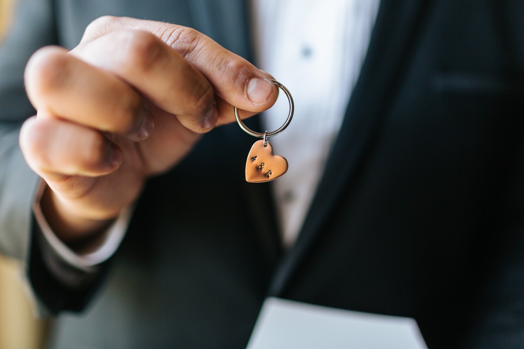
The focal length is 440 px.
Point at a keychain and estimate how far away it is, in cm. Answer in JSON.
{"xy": [264, 149], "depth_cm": 22.5}
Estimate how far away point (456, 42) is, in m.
0.311
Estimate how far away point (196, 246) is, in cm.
33.7
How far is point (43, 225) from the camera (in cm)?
26.7
